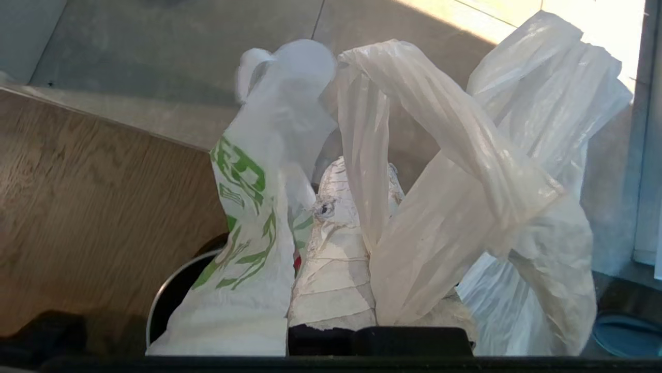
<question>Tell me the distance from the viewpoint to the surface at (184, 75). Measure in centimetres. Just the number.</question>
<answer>76.7</answer>
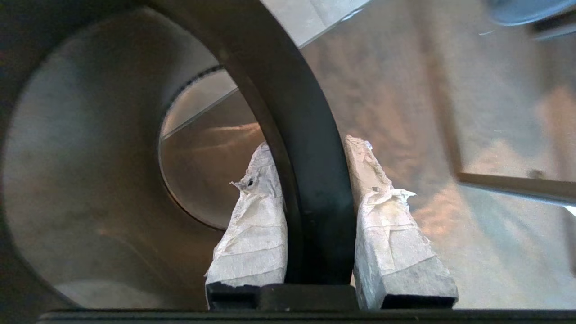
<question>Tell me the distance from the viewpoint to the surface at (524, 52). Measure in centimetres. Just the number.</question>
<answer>64.5</answer>
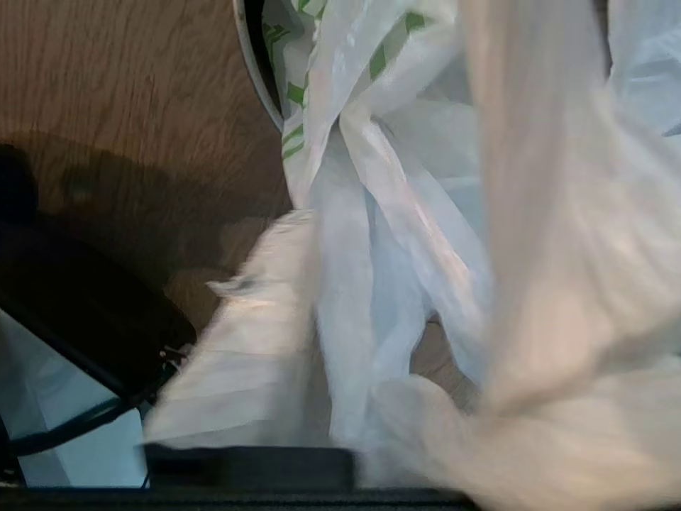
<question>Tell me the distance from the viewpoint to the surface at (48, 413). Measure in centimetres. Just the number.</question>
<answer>36.3</answer>
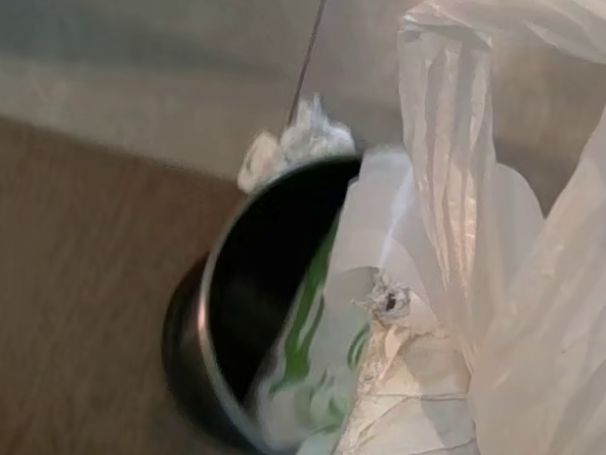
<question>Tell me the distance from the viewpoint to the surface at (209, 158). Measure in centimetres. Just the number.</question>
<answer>78.1</answer>
